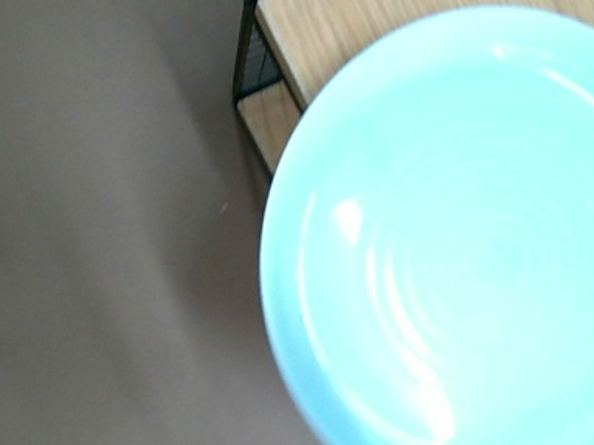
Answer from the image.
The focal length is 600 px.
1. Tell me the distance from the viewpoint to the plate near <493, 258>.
Approximately 21.6cm
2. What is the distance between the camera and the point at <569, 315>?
Approximately 21.7cm
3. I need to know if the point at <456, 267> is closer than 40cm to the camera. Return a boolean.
True
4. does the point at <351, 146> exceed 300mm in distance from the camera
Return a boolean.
False
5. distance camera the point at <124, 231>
Approximately 36.8cm
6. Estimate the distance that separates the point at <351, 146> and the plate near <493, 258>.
Approximately 6.7cm
